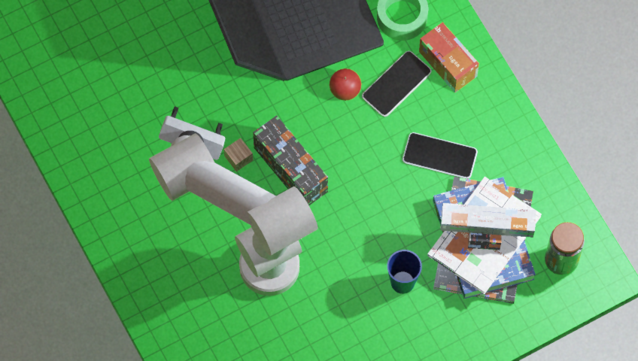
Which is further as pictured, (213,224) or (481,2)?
(481,2)

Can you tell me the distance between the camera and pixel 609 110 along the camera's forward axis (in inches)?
248.14

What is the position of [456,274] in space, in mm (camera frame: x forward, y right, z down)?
(5359, 281, 192)

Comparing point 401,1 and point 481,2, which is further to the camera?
point 481,2

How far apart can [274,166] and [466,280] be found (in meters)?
0.468

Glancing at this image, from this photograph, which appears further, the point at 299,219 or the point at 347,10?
the point at 347,10

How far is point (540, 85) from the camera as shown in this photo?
6325mm

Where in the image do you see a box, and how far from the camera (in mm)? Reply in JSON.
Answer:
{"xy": [487, 219], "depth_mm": 5291}

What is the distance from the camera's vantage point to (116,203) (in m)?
5.464

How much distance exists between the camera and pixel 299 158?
17.713 feet

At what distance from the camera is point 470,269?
5349 mm

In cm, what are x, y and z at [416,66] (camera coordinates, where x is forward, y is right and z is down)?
(556.2, 20.7, -24.2)

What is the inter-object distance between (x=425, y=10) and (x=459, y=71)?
16.5 cm

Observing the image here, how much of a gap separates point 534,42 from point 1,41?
143.0 centimetres

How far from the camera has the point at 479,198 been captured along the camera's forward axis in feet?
17.725

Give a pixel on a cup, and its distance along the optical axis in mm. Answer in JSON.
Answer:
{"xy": [404, 270], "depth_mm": 5401}

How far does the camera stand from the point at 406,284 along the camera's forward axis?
5311 mm

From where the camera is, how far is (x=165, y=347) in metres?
5.357

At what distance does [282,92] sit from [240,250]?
422 mm
